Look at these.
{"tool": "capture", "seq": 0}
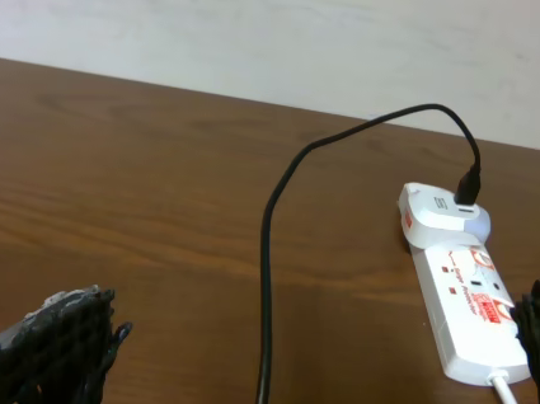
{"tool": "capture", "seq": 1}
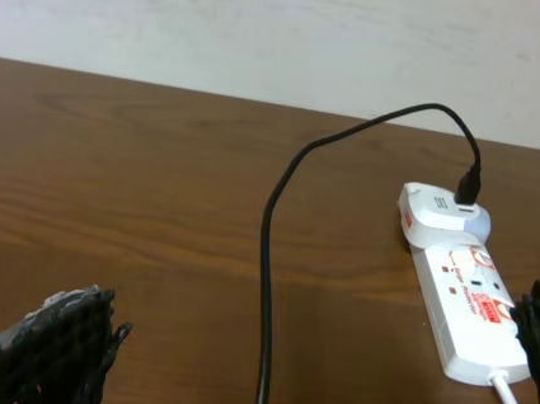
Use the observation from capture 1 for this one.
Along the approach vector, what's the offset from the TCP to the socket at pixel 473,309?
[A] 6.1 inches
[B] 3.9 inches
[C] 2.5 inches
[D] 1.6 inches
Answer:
[A] 6.1 inches
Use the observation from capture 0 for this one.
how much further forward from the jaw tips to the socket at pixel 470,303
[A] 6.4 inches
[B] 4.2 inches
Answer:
[A] 6.4 inches
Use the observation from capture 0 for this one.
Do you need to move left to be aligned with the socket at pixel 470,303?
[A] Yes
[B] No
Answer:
[B] No
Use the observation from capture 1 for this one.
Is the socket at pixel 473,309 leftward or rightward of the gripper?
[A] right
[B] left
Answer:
[A] right
